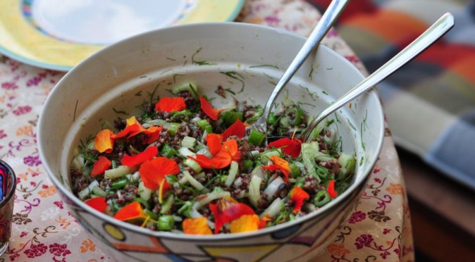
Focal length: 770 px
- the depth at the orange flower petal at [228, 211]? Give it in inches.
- 20.3in.
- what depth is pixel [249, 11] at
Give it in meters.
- 0.823m.
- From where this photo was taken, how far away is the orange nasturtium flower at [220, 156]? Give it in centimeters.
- 56.8cm.
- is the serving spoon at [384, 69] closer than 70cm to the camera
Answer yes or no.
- Yes.
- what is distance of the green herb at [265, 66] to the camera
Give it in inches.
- 25.6in.
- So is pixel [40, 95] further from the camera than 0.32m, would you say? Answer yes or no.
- Yes.
